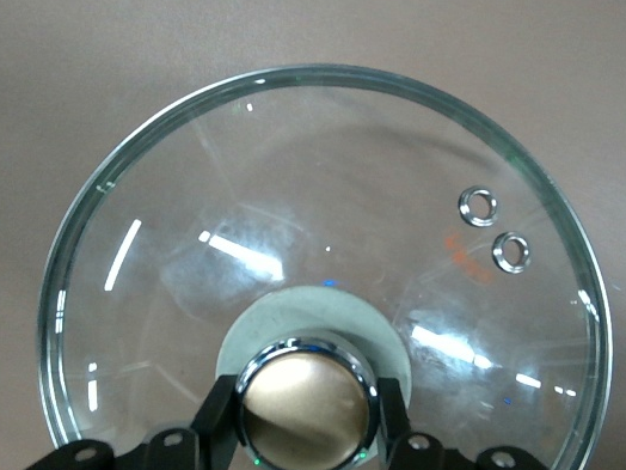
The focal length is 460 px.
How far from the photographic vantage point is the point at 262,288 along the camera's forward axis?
256mm

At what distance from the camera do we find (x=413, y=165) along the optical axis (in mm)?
245

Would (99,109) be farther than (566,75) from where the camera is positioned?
Yes

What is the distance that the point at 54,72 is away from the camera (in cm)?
28.8

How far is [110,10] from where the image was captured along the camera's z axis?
0.28 meters

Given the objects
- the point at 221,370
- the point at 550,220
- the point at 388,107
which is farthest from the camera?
the point at 388,107

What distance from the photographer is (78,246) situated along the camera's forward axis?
20.7 cm

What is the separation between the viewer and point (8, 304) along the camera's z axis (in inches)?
12.34

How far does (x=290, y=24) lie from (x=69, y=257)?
0.17 metres

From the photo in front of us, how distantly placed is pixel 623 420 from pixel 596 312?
11.9cm

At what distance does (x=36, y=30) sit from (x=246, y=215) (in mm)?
174

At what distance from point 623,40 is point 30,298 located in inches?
15.18

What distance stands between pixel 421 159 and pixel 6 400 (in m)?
0.32

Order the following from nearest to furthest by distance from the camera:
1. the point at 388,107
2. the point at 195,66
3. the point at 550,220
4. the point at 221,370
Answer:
the point at 221,370 → the point at 550,220 → the point at 388,107 → the point at 195,66

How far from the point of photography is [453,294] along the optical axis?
243 mm

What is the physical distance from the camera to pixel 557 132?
0.25m

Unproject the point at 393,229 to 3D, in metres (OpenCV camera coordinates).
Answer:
(0.045, -0.003, 0.255)

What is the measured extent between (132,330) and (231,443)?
116 mm

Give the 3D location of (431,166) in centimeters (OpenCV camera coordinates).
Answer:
(6.3, -3.6, 24.2)

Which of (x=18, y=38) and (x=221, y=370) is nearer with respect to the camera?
(x=221, y=370)

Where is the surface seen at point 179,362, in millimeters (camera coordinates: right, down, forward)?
(-72, 69, 252)

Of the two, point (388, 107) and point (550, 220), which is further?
point (388, 107)

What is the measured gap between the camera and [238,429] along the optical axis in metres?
0.15
